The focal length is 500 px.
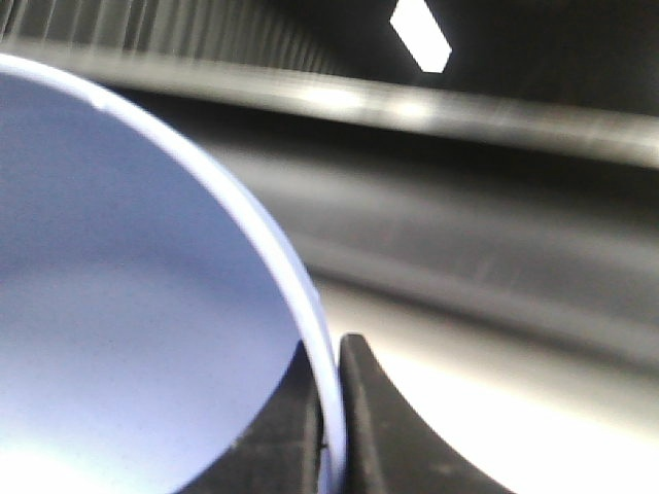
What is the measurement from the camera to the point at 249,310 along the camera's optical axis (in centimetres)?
14.0

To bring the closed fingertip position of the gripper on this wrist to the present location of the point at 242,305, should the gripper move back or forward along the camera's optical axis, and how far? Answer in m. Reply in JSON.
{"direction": "forward", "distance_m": 0.023}

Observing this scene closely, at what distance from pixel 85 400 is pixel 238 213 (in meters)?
0.101

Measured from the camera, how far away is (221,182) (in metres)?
0.089

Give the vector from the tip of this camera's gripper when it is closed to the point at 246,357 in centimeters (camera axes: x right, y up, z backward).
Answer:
(-2.5, -0.3, -2.6)

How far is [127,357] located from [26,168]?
6.0 centimetres

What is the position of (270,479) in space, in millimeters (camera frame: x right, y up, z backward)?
(-8, -30, -63)

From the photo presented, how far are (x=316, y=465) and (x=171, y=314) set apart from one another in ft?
0.300

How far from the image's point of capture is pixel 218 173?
9.0cm

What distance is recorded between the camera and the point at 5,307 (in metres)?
0.149

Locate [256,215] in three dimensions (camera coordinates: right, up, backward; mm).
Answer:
(-14, 4, -90)

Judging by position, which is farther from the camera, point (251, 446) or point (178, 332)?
point (178, 332)

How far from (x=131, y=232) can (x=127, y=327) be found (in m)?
0.030

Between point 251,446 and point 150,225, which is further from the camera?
point 150,225

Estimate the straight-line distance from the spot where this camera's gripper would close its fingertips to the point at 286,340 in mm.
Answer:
24

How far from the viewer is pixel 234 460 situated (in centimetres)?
6.9

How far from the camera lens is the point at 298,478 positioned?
6.4 cm

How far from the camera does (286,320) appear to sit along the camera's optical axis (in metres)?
0.135

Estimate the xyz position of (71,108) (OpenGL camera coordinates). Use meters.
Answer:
(-0.058, 0.028, -0.112)

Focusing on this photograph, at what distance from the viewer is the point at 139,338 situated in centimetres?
15.0

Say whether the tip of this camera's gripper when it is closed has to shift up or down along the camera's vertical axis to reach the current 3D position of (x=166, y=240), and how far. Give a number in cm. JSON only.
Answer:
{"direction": "up", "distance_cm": 3.1}

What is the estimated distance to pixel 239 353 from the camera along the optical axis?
144 millimetres

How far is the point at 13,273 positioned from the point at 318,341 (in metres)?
0.106

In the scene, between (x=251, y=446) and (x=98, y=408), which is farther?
(x=98, y=408)

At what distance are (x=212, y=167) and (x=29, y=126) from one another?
0.189 ft
